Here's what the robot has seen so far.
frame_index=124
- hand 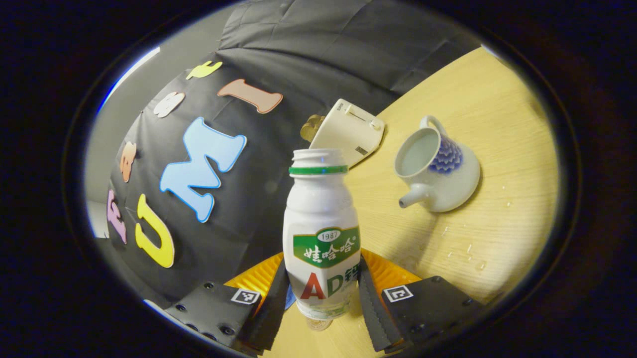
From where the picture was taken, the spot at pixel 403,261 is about 0.141 metres away.
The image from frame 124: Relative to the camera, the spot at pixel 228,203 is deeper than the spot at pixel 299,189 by 0.403 metres.
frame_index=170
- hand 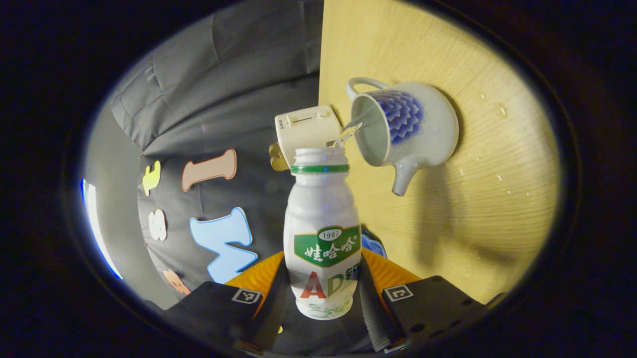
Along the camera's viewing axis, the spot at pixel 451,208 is 0.121 metres out.
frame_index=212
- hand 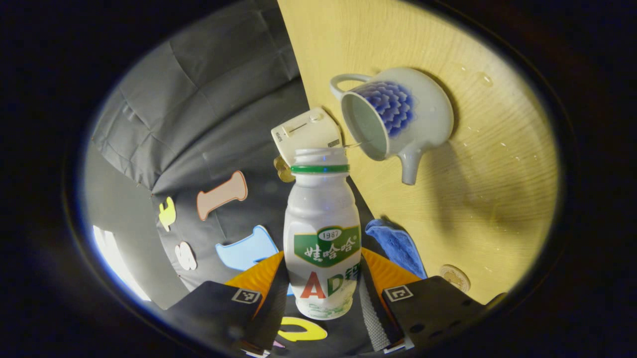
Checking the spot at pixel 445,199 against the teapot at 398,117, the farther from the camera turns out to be the spot at pixel 445,199.
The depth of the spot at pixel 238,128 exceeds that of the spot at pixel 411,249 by 0.304 metres.
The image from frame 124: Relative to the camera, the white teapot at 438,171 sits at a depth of 0.097 metres.
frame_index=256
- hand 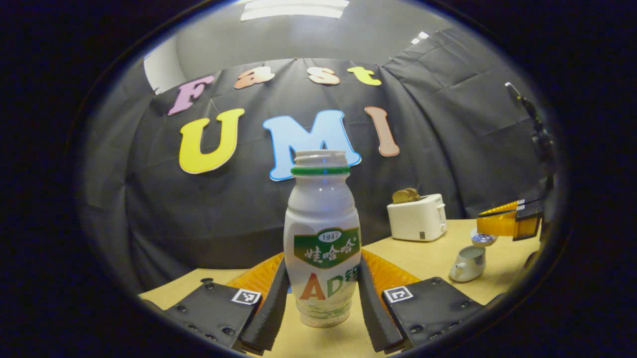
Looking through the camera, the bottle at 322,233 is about 0.089 metres away.
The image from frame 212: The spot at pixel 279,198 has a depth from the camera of 0.588 metres.
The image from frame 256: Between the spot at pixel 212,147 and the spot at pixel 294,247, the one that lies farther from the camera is the spot at pixel 212,147.
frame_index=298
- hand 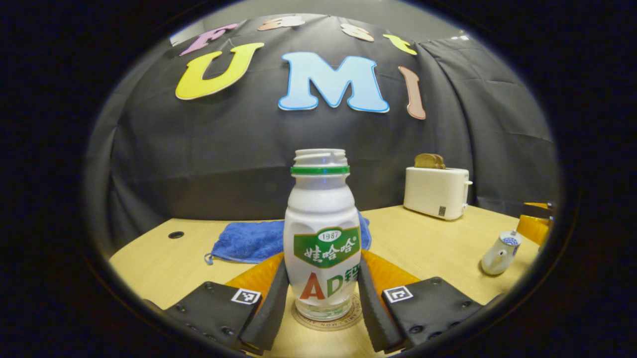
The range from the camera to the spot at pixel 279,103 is 0.431 metres.
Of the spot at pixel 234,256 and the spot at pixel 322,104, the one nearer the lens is the spot at pixel 234,256.
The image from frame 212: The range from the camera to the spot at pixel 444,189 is 0.150 metres.
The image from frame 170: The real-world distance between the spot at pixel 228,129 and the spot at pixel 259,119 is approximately 0.156 metres.
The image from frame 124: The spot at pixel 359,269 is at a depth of 0.102 metres.
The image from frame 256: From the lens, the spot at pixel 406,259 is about 0.370 metres away.
